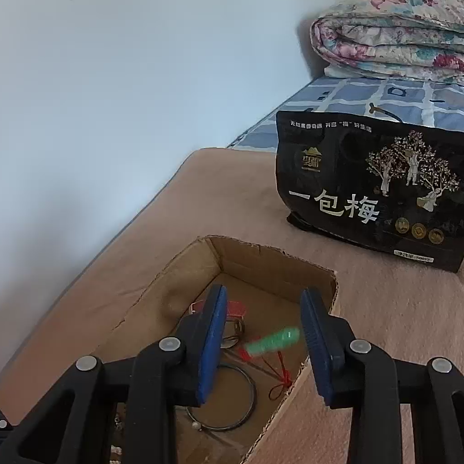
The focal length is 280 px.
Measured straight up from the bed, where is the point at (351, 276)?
0.0 inches
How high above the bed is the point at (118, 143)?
5.3 inches
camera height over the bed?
10.0 inches
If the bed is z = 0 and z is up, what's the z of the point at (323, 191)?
2.5 inches
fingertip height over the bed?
5.8 inches
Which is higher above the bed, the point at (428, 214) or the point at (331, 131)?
the point at (331, 131)
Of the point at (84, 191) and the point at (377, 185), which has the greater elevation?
the point at (84, 191)
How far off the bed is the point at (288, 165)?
3.3 inches
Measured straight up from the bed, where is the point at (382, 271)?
0.0 inches
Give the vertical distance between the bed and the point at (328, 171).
3.4 inches
